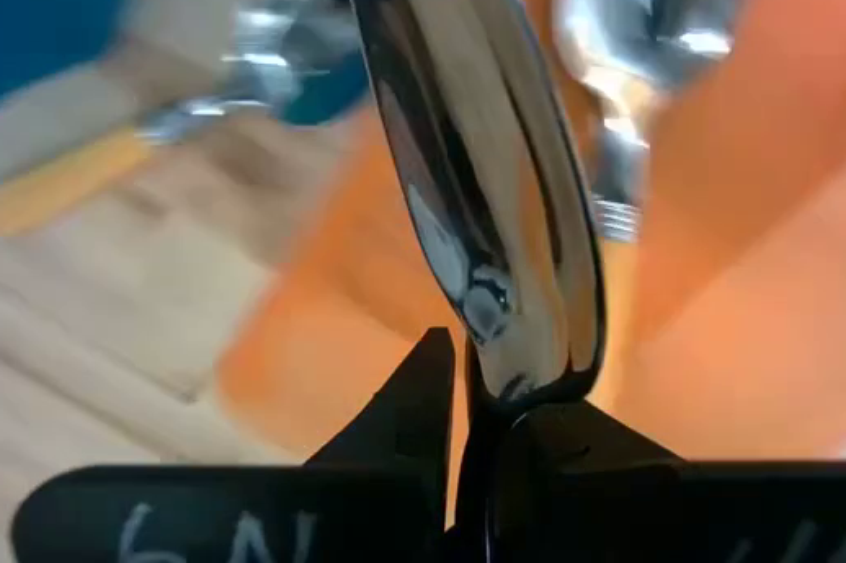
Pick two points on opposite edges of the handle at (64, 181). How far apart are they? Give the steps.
Real size ≈ 1.7 cm
Opposite edges: (54, 160), (76, 204)
Size in pixels = √((76 - 54)² + (204 - 160)²) = 49 px
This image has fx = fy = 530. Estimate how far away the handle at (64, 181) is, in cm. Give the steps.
Depth = focal length · real size / size in pixels = 530 · 1.7 / 49 = 18.4 cm
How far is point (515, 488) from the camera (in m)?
0.07
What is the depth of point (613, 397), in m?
0.20
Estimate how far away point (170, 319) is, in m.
0.22
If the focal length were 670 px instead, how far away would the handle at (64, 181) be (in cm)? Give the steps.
Depth = focal length · real size / size in pixels = 670 · 1.7 / 49 = 23.2 cm
